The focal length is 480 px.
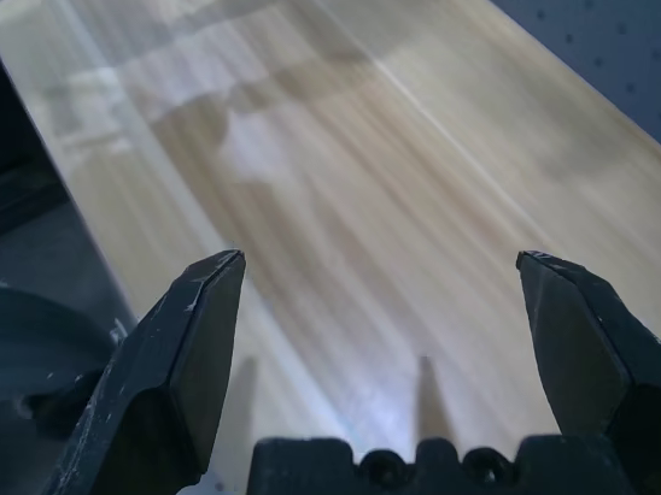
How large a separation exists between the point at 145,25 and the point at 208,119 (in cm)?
9.3

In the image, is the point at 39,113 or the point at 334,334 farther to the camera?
the point at 39,113

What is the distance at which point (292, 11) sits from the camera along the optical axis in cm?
31.0

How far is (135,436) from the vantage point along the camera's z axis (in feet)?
0.248

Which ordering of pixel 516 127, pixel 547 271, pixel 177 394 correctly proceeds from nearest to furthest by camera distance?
pixel 177 394, pixel 547 271, pixel 516 127

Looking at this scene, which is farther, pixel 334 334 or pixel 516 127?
pixel 516 127

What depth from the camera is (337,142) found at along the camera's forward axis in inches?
10.32

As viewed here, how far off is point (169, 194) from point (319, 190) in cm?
7.7

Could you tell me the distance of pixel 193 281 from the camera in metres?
0.103

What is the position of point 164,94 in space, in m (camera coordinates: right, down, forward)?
(-0.096, -0.089, 0.280)

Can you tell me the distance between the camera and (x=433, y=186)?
0.814 ft

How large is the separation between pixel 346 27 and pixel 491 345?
0.214m

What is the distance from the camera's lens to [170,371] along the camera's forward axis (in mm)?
81

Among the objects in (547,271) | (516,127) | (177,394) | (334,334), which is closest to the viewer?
(177,394)

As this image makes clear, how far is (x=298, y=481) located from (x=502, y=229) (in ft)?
0.666

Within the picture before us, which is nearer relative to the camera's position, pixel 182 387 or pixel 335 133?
pixel 182 387

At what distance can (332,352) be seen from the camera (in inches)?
8.30

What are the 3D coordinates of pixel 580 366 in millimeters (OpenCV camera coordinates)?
(48, 23, 91)

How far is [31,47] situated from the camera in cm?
29.8

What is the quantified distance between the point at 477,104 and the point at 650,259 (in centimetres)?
12.2

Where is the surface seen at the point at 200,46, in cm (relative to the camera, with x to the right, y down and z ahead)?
(-8.0, -12.5, 29.7)

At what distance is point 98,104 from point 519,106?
241 mm

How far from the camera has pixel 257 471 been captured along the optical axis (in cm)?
5.9
